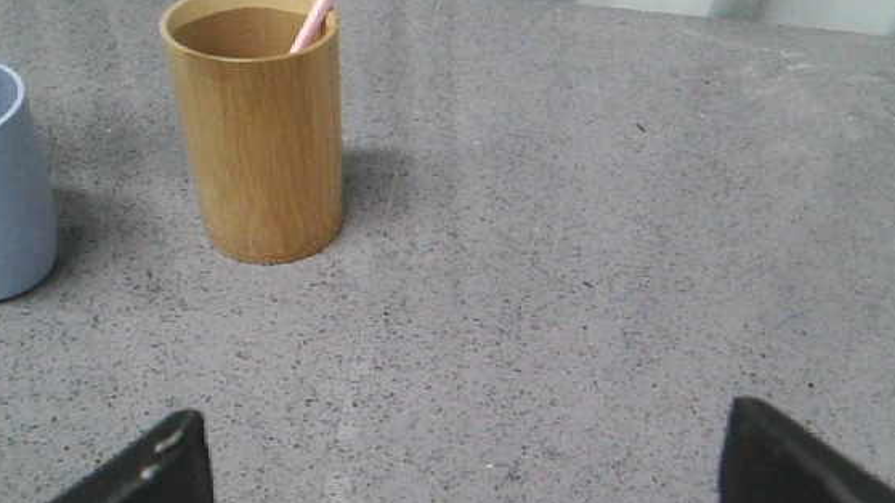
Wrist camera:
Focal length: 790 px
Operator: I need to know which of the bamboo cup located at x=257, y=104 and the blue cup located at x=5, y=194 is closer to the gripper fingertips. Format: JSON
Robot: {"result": "bamboo cup"}
